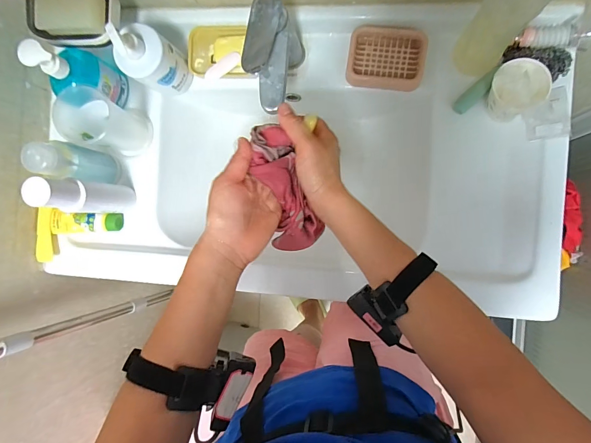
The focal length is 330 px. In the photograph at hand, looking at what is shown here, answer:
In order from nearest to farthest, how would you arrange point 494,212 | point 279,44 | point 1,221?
point 279,44 → point 494,212 → point 1,221

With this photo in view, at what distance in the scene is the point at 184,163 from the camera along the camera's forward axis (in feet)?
2.212

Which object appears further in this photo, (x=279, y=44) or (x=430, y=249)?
(x=430, y=249)

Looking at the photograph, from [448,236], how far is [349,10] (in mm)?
404

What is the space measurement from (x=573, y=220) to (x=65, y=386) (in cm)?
129.1

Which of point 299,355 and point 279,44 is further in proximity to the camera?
point 299,355

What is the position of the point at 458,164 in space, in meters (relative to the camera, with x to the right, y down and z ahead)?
(0.270, -0.094, 0.533)

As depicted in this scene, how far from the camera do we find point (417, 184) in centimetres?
57.1

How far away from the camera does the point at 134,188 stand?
2.090 feet

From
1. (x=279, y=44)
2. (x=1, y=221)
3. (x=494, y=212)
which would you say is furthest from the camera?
(x=1, y=221)

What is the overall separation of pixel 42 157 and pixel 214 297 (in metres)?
0.381

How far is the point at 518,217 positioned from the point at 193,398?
51.2 centimetres

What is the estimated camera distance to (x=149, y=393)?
29.9 centimetres

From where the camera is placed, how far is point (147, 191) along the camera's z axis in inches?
25.21

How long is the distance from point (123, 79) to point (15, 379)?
22.08 inches

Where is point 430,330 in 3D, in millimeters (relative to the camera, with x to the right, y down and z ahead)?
(129, 103, 308)

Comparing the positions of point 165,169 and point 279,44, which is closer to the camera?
point 279,44

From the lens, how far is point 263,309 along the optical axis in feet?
4.511

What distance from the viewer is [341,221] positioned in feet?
1.187

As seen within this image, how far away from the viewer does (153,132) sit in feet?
2.079

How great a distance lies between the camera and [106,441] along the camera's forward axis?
289 mm

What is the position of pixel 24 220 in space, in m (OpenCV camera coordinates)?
(-0.473, -0.001, 0.611)

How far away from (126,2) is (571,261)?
119.9 centimetres
